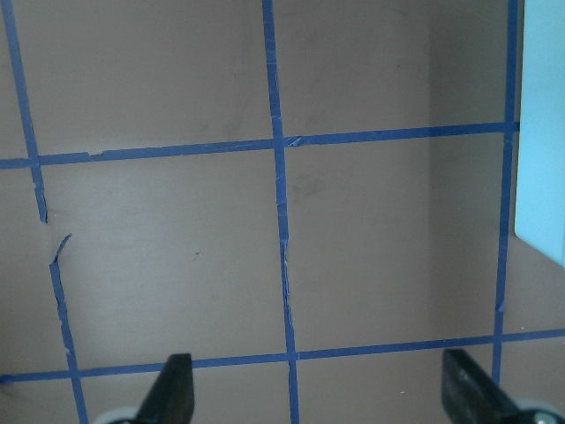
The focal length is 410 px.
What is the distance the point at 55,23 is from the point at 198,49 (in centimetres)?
13.5

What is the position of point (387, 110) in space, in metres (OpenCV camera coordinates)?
(0.100, -0.099, 0.411)

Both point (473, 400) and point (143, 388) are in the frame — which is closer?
point (473, 400)

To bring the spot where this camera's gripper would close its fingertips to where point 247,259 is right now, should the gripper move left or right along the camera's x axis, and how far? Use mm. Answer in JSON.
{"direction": "left", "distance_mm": 54}

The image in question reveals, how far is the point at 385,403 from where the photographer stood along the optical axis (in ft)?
1.596

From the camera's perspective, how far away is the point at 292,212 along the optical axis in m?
0.431

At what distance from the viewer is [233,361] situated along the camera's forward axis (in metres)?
0.467

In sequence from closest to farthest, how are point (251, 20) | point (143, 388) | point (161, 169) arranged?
point (251, 20)
point (161, 169)
point (143, 388)

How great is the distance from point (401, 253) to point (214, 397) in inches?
10.74

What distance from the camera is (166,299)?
1.467ft

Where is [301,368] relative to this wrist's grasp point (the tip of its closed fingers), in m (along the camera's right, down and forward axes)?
(0.005, 0.125, 0.312)

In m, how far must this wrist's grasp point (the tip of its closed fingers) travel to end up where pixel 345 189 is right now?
0.284

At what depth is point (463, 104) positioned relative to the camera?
1.355 feet

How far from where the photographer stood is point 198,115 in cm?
40.6

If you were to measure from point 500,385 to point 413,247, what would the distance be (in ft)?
0.692

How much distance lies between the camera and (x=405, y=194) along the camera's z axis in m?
0.431

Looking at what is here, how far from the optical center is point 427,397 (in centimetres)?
48.7

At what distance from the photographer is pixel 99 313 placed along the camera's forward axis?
1.468 ft

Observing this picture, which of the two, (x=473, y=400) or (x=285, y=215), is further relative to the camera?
(x=285, y=215)

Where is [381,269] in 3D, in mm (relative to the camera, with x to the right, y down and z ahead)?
(103, 67, 449)

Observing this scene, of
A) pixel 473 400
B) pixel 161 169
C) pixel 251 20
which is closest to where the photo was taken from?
pixel 473 400

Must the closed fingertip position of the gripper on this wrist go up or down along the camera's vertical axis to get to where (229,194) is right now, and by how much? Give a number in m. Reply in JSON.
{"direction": "up", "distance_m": 0.075}

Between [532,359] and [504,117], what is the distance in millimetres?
287

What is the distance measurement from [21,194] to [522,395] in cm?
61.0

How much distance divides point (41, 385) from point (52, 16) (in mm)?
397

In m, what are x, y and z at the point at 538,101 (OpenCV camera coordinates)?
(0.239, -0.103, 0.387)
